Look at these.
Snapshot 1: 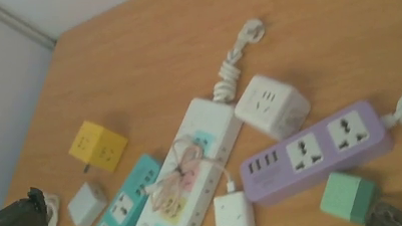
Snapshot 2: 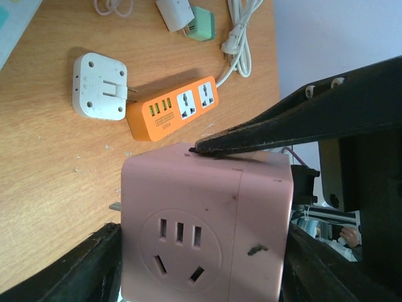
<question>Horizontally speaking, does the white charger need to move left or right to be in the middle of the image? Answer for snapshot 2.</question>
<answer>right</answer>
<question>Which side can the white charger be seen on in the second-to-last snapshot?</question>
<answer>right</answer>
